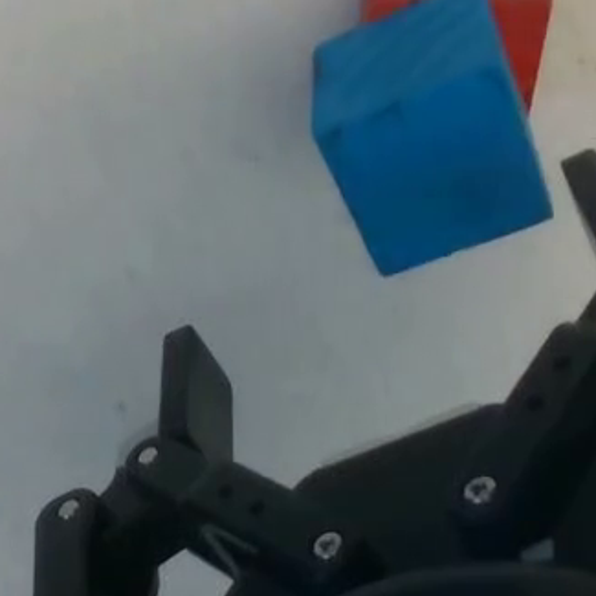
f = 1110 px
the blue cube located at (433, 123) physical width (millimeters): 48
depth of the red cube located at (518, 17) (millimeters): 307
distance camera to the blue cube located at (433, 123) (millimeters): 272
